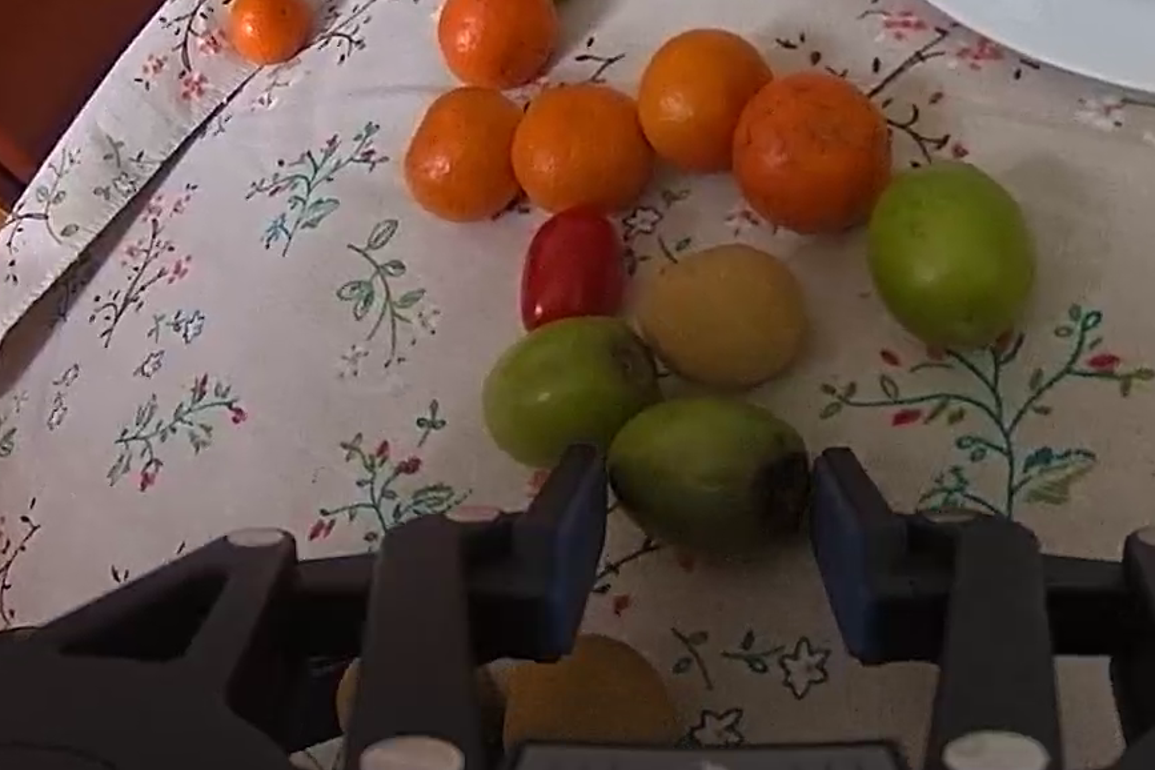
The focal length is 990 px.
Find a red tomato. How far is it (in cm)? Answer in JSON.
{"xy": [578, 259], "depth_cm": 20.4}
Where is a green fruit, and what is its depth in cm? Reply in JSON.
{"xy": [949, 228], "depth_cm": 16.3}
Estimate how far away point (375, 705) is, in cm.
6.2
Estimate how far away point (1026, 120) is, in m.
0.199
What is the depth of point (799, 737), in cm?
14.7
